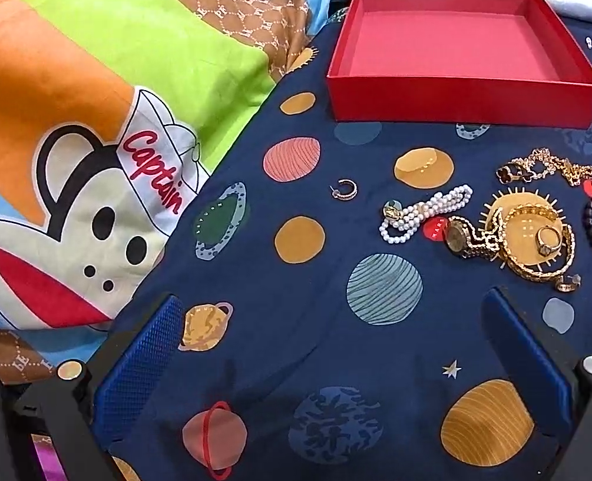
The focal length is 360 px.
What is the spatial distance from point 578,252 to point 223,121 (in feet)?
1.06

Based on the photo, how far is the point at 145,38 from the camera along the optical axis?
25.6 cm

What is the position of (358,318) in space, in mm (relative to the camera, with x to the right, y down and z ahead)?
(37, 48, 217)

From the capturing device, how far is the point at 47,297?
0.22 m

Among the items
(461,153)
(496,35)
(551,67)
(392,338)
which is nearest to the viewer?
(392,338)

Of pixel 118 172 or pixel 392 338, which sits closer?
pixel 392 338

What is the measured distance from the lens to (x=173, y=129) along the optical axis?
10.85 inches

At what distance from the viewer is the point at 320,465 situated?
174 mm

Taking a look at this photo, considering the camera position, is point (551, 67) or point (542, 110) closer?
point (542, 110)

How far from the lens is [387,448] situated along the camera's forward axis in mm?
171

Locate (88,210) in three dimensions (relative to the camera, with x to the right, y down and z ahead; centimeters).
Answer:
(-16.1, -1.7, 24.7)

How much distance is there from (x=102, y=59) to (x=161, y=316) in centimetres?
22.4

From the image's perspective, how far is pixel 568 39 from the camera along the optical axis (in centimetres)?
24.1

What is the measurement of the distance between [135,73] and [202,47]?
8.7 cm

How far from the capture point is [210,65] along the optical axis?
302mm

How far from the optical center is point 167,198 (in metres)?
0.30

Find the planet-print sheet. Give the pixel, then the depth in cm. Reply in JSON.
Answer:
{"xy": [330, 362], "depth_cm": 20.7}

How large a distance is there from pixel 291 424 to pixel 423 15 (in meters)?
0.47
